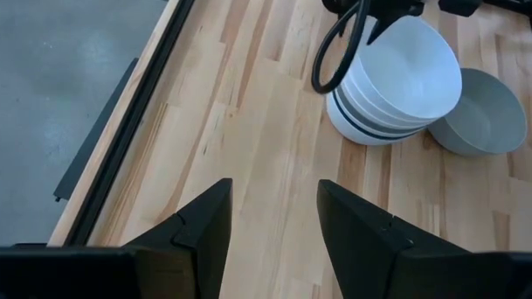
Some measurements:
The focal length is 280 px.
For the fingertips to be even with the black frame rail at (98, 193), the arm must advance 9 inches.
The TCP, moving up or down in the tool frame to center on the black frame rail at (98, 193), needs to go 5 inches down.
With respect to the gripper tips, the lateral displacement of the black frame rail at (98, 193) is 9 inches left.
